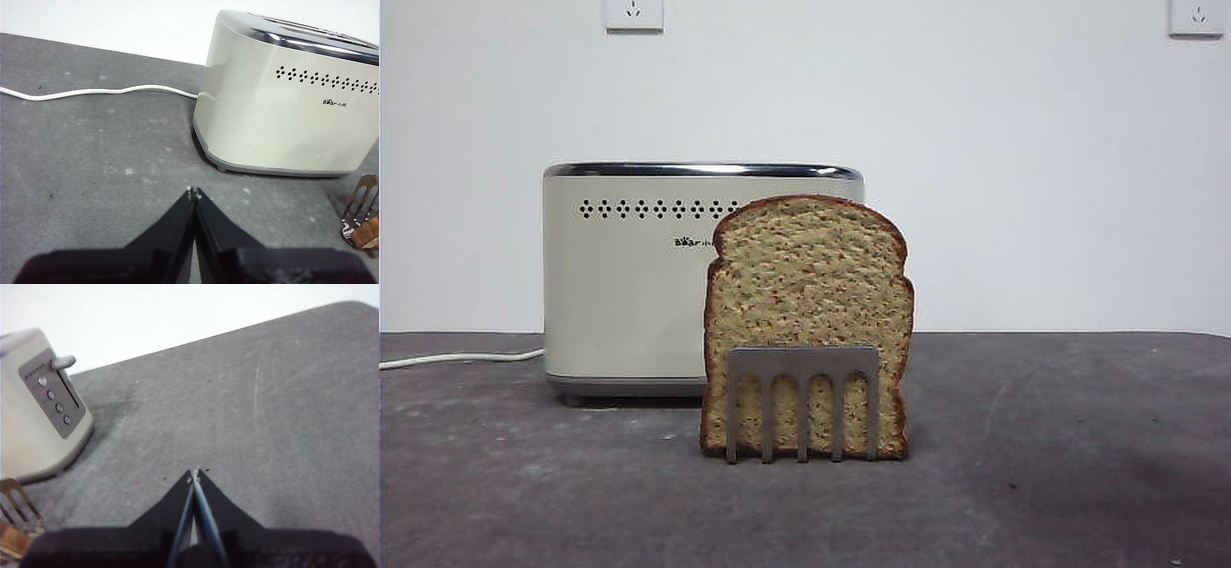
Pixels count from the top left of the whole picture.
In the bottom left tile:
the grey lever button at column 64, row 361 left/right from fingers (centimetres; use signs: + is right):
-18.0
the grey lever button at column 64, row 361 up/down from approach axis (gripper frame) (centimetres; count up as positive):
1.9
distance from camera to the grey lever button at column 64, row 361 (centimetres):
37.2
